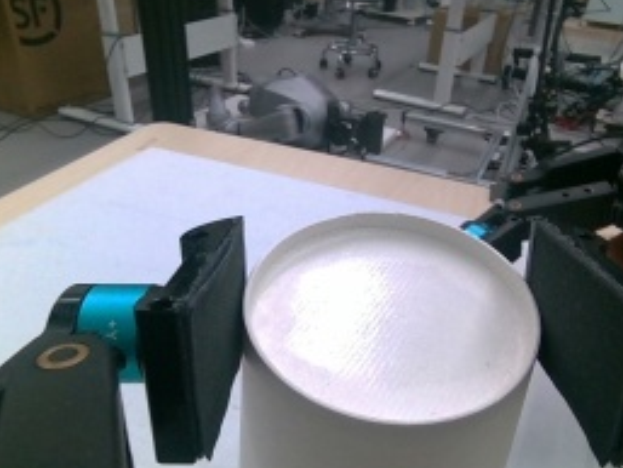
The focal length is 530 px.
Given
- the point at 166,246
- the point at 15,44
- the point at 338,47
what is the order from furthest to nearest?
1. the point at 338,47
2. the point at 15,44
3. the point at 166,246

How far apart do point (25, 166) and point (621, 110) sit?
260.0cm

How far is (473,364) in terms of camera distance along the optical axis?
84 mm

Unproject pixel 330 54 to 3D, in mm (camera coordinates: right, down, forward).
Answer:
(129, -1127, 3350)

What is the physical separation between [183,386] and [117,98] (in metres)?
2.322

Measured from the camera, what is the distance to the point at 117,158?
1.939ft

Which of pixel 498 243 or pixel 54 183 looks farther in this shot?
pixel 54 183

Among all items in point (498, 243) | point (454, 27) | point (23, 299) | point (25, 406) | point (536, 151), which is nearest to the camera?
point (25, 406)

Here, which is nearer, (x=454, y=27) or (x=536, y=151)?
(x=536, y=151)

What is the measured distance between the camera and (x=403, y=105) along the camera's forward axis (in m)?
2.688

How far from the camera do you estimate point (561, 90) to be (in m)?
2.784

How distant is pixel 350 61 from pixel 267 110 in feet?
4.721

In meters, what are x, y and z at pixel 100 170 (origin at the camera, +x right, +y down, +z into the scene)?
(-0.215, -0.064, 0.554)

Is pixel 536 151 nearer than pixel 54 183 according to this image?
No

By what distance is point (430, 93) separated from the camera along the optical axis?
291.3cm

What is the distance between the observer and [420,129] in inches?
94.53

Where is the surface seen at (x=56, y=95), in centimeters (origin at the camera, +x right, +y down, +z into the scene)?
(-110.9, -60.3, 237.9)

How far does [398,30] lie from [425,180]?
4.067m

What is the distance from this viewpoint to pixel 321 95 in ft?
6.633

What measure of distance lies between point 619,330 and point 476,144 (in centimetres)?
235.2

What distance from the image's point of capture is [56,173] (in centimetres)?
57.7

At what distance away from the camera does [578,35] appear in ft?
13.241

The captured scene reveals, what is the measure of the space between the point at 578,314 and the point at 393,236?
0.130 feet
